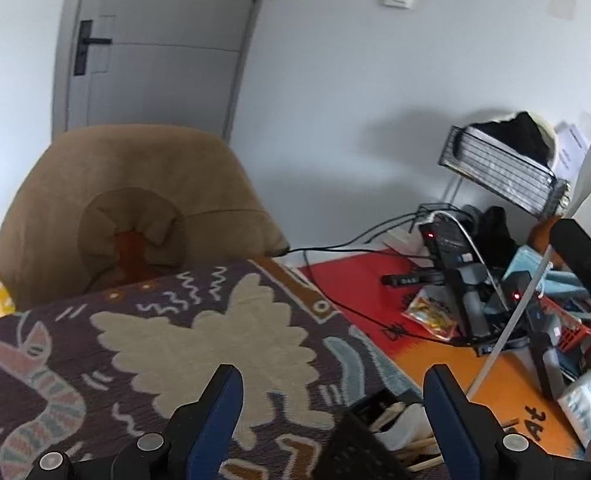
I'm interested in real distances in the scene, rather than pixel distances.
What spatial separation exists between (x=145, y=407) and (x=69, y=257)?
0.383 metres

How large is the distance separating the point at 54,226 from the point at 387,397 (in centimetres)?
59.6

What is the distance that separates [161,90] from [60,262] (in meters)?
1.135

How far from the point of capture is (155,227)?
638 mm

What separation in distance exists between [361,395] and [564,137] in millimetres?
673

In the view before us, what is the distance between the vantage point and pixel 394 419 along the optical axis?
230 mm

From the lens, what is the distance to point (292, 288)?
0.548 m

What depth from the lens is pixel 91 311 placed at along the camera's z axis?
0.416 meters

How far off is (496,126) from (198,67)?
1323mm

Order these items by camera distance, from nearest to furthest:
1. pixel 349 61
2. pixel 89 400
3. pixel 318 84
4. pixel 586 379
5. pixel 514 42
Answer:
pixel 89 400
pixel 586 379
pixel 514 42
pixel 349 61
pixel 318 84

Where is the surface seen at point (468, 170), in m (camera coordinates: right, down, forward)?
(0.346, -0.148, 0.668)

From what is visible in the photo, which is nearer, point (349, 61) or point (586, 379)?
point (586, 379)

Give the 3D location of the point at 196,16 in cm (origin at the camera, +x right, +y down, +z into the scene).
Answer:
(-45.1, -97.8, 132.2)

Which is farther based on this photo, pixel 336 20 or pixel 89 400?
pixel 336 20

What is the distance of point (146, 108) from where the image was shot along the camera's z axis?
1.442 meters

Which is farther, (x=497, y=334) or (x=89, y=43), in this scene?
(x=89, y=43)

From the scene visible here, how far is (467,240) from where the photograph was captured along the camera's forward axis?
0.617 meters

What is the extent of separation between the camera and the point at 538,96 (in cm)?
63.2

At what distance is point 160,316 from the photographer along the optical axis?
438 mm

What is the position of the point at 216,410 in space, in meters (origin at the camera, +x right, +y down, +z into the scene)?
(-0.024, 0.048, 0.094)

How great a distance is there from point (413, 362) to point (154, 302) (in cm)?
36.8

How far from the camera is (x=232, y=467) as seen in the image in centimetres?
28.7

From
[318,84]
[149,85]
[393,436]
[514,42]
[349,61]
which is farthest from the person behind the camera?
[149,85]
